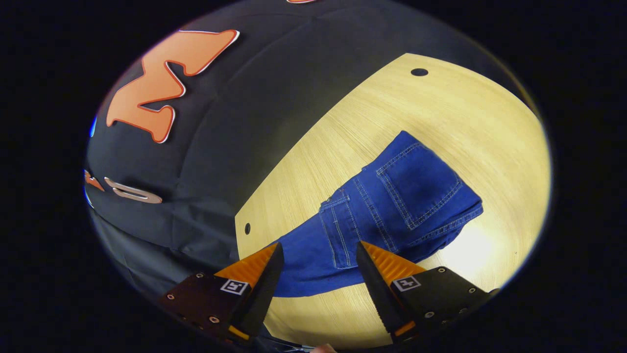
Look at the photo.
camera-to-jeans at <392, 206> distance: 20.3 cm
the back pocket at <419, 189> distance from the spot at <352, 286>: 22.2 cm
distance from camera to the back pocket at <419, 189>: 18.0 cm
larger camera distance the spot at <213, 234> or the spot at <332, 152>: the spot at <213, 234>
